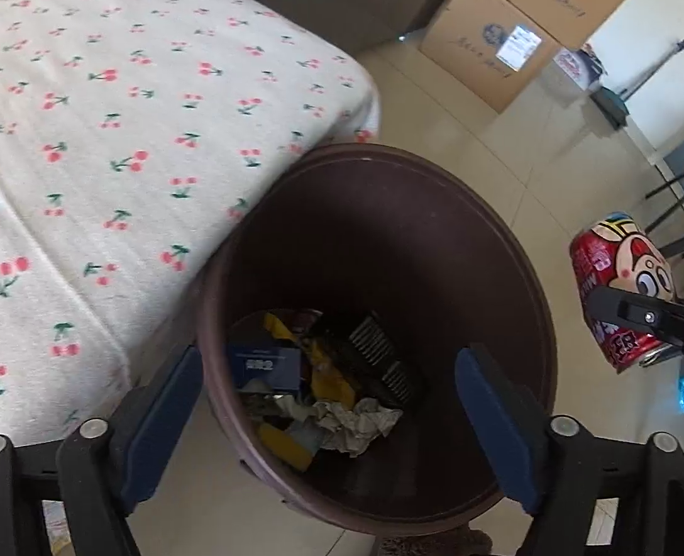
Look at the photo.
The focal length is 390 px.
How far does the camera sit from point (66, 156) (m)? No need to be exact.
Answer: 0.14 m
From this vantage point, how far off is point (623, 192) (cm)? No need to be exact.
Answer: 138 cm
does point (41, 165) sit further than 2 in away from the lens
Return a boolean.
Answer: true
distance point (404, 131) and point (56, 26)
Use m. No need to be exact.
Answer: 0.71 m
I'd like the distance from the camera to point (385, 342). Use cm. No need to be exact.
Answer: 44 cm
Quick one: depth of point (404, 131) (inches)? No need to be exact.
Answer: 31 in
